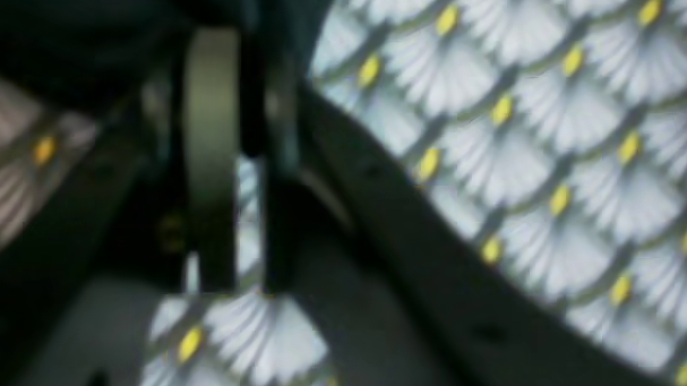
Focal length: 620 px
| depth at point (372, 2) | 16.3 cm. |
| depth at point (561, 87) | 18.1 cm. |
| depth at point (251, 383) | 15.7 cm. |
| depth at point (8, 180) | 13.0 cm. |
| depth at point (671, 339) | 19.4 cm. |
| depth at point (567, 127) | 18.2 cm. |
